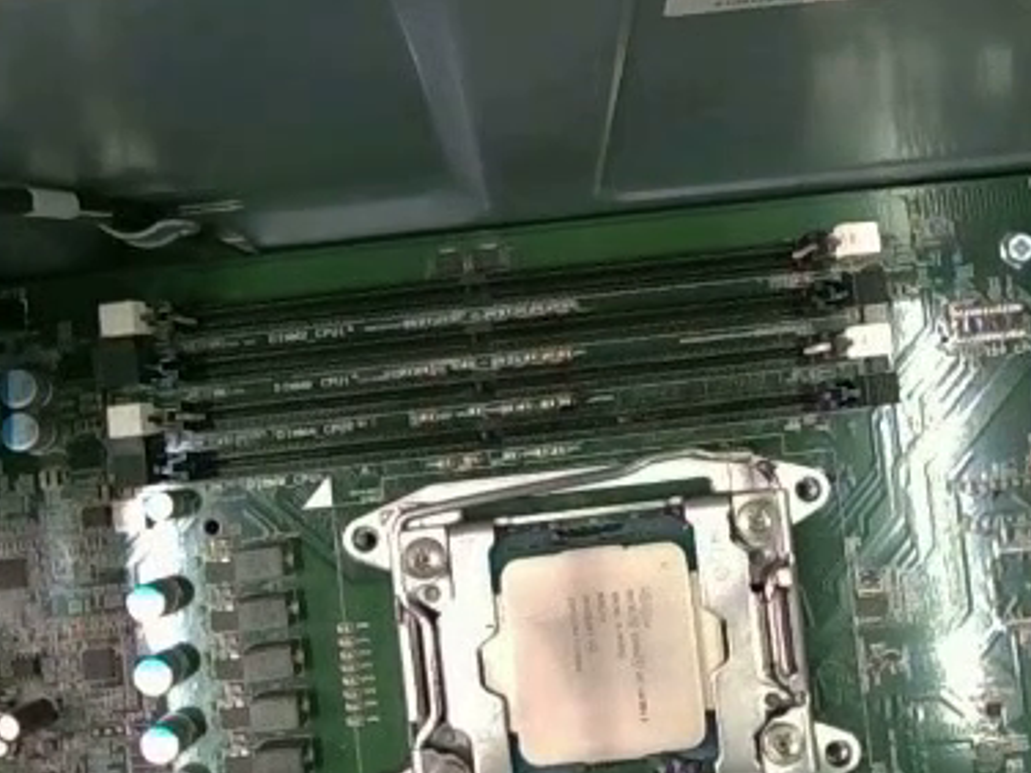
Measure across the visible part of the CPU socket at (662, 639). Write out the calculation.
Real span ≈ 8.3 cm
Endpoints: (407, 671), (801, 622)
Span in the image = √((801 - 407)² + (671 - 622)²) = 397 px
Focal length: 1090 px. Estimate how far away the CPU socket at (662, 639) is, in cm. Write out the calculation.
Depth = focal length × real span / span in the image = 1090 × 8.3 / 397 = 22.8 cm
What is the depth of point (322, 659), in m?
0.230
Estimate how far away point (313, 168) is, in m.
0.186
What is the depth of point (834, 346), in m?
0.222
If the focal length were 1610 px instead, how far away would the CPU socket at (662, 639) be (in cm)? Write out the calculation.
Depth = focal length × real span / span in the image = 1610 × 8.3 / 397 = 33.7 cm
